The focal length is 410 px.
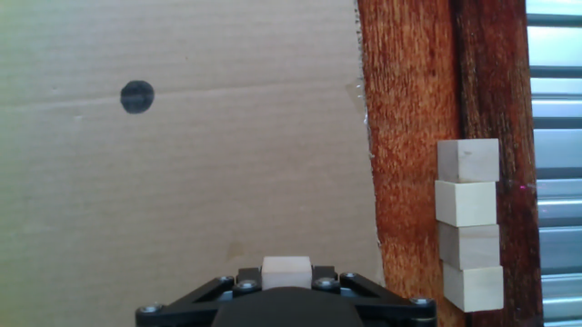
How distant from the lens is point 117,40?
26.9 cm

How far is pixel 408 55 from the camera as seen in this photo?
30.3cm

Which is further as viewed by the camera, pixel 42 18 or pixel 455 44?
pixel 455 44

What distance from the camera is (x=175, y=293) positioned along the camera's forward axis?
0.279 meters

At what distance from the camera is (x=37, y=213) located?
26.7cm

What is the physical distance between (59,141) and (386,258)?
0.241 meters

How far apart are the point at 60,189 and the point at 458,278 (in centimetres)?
27.6

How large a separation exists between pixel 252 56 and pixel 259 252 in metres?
0.136

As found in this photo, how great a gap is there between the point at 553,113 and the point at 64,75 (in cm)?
35.6

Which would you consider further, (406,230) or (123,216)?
(406,230)

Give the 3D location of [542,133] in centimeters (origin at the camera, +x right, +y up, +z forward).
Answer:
(19.4, 2.1, 32.1)

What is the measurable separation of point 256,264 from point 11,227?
0.160m

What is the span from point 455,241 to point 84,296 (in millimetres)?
253

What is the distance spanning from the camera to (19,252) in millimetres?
266

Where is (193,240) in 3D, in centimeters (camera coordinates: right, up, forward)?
(-6.8, -5.5, 28.0)

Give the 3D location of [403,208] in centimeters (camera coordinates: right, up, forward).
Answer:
(8.2, -3.7, 30.8)

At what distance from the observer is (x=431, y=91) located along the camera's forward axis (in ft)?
1.006

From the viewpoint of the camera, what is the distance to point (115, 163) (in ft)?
0.892

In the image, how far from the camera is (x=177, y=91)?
275mm

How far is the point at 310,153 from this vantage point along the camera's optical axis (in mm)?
289

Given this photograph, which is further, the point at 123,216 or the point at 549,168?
the point at 549,168
